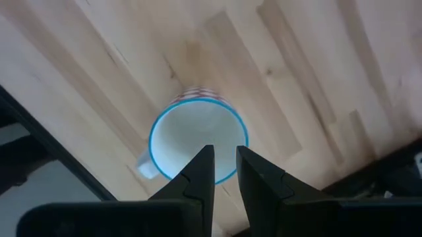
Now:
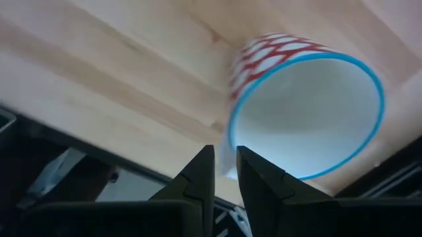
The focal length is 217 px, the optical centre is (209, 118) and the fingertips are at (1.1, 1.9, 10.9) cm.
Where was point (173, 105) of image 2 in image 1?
[122, 112]
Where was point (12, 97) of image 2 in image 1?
out of view
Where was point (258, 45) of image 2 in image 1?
[193, 91]
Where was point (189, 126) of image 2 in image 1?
[128, 134]
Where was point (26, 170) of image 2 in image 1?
out of view
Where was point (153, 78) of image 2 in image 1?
[117, 85]
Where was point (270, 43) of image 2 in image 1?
[199, 92]
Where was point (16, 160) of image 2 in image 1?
out of view
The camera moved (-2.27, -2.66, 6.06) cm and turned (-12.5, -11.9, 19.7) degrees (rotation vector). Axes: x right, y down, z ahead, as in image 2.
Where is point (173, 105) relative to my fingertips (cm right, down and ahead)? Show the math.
Same point in image 1: (122, 112)
Lens distortion: small
Without the rotation = (122, 112) rotated by (12.5, 11.9, -19.7) degrees = (164, 88)
Disparity in y = 88 - 105 = -17 px
Pixels from centre = 88 - 118 = -30 px
Depth = (focal length * move down - pixels from centre * move ahead) / disparity = (217 * (-2.66) - (-30) * 6.06) / (-17) = (-577.22 - (-181.8)) / (-17) = -395.42 / (-17) = 23.3 cm
Right of the camera = (x - centre x) * depth / focal length = (173 - 209) * 23.3 / 217 = -3.9 cm
Down from the camera = (y - centre y) * depth / focal length = (105 - 118) * 23.3 / 217 = -1.4 cm
Offset = (right, down, depth) - fingertips = (-3.9, -1.4, 23.3) - (1.1, 1.9, 10.9) = (-5.0, -3.3, 12.4) cm
Would closing now pinch that exact spot? no
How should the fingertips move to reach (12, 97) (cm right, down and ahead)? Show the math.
Same point in image 1: out of view, so can't triangulate
Depth by eye ≈ 22.2 cm
Right of the camera ≈ -20.5 cm
Down from the camera ≈ -2.2 cm
Offset = (right, down, depth) - fingertips = (-20.5, -2.2, 22.2) - (1.1, 1.9, 10.9) = (-21.6, -4.1, 11.3) cm
Would closing now pinch that exact spot? no
